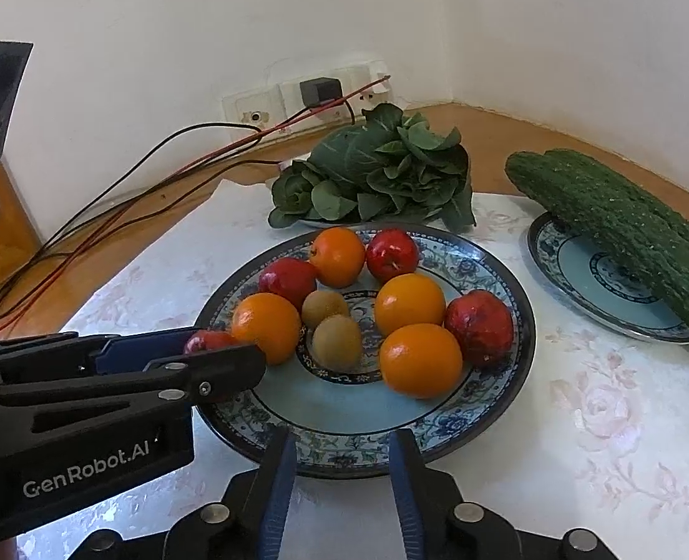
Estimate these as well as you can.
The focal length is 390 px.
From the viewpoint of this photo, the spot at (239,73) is 501 mm away.
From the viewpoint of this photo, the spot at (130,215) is 449 mm away.
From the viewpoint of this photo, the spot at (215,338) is 154 mm away.
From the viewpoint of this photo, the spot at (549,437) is 136 mm away.
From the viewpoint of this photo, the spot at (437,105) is 661 mm away.
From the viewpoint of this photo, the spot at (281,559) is 113 mm away.
